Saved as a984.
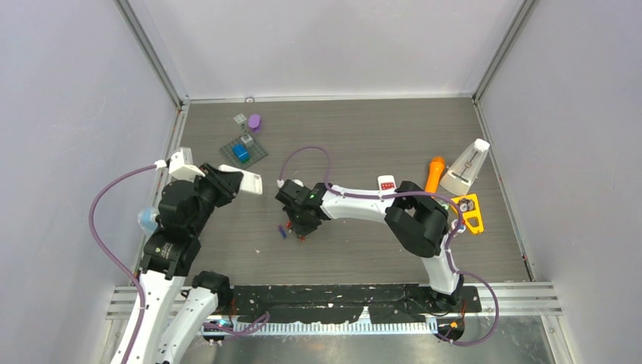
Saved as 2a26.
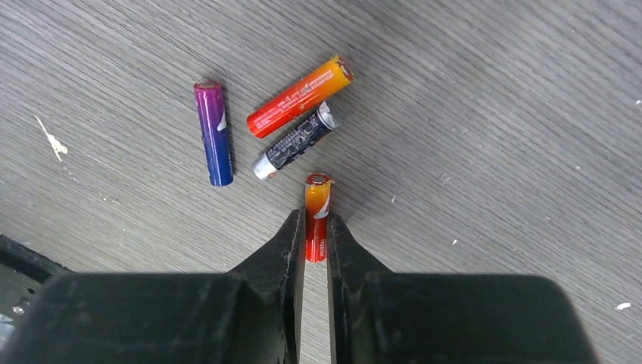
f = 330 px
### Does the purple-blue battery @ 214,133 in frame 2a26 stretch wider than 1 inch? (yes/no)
no

